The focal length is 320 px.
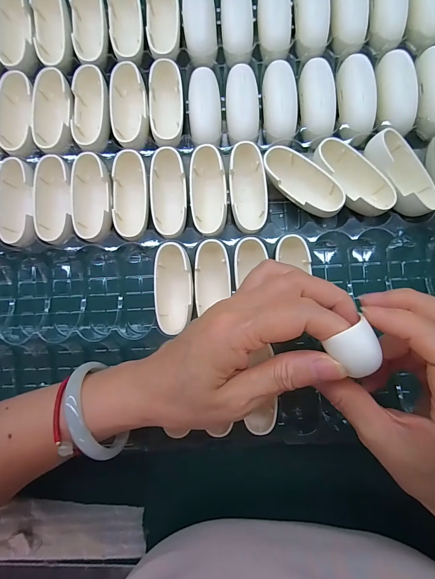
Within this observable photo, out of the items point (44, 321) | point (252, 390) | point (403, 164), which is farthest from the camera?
point (44, 321)

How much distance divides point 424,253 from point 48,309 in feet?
1.035

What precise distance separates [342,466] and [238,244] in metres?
0.203

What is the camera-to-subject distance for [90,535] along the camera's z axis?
266 mm

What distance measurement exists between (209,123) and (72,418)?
0.498 meters

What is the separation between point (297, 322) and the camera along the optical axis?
0.493 ft

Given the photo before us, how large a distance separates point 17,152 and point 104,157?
0.231 ft

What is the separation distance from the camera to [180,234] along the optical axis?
0.246 metres

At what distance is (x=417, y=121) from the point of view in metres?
0.260

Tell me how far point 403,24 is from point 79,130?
277mm

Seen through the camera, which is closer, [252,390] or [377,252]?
[252,390]

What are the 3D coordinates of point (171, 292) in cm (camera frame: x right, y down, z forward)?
(-3.7, 0.2, 25.7)

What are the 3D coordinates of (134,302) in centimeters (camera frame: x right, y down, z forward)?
(-7.0, 1.1, 27.1)

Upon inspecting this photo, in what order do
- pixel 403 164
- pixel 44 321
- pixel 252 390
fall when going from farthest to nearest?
pixel 44 321, pixel 403 164, pixel 252 390

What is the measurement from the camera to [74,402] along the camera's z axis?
0.186 metres

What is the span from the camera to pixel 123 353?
0.877 ft

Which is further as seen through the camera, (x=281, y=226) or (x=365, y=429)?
(x=281, y=226)

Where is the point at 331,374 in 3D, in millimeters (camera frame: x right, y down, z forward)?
(55, 41, 154)

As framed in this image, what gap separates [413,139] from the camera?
0.264 m

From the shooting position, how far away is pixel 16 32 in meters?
0.283

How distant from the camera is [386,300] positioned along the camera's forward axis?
17.2 centimetres

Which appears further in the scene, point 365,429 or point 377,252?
point 377,252

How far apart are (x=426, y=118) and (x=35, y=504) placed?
0.449 metres
